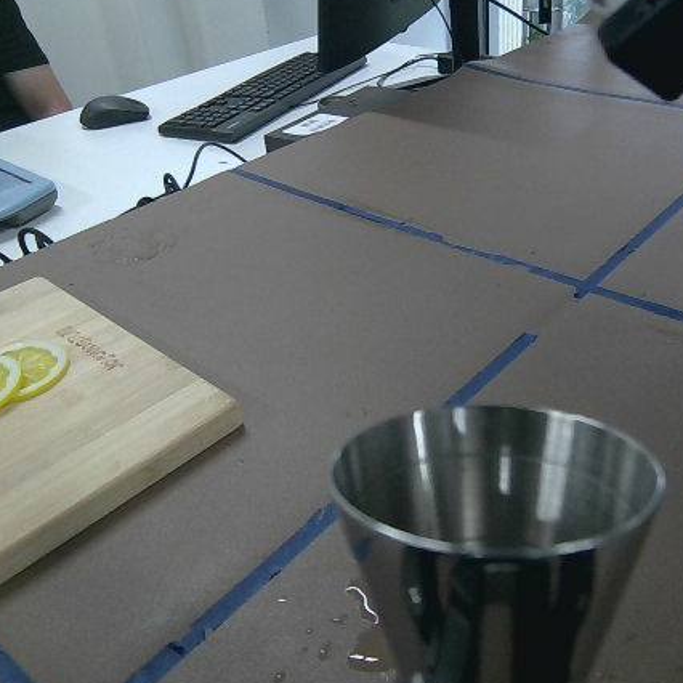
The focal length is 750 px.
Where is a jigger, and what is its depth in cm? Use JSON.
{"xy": [496, 521], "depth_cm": 13.4}
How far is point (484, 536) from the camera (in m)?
0.13
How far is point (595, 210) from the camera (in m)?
0.63
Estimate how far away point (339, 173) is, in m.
0.73
